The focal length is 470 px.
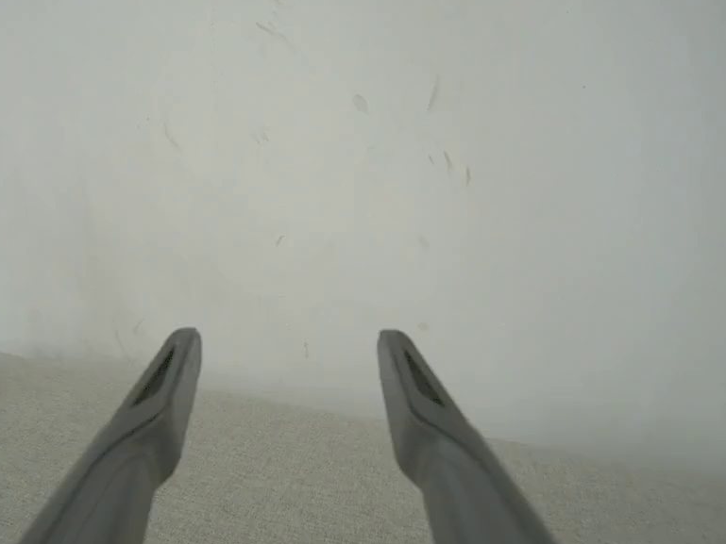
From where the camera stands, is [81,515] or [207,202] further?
[207,202]

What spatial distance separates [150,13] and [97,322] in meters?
0.37

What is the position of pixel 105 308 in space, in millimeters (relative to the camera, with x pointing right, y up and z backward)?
(-335, -46, -564)

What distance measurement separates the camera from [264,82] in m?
0.44

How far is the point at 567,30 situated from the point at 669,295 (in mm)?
227

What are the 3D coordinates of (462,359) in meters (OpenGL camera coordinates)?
(0.098, -0.088, -0.478)

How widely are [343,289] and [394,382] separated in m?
0.39

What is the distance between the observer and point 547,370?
46.3 centimetres

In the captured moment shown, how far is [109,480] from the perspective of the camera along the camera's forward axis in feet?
0.21

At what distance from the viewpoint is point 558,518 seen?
0.950ft

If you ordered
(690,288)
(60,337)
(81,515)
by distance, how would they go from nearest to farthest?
(81,515) < (690,288) < (60,337)

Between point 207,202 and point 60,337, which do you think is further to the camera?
point 60,337

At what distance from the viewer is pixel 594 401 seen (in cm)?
46.0

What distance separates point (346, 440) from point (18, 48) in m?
0.54

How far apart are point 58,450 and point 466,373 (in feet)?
1.23

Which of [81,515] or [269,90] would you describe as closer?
[81,515]

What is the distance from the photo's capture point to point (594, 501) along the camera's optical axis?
30.9 centimetres

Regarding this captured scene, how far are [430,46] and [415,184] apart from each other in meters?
0.11

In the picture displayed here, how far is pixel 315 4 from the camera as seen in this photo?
41.2cm

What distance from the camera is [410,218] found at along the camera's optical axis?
1.470 feet

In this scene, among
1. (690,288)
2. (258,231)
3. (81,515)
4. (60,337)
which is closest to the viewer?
(81,515)

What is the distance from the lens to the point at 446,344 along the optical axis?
1.565ft

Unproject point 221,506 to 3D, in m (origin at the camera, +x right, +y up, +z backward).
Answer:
(-0.087, -0.147, -0.268)
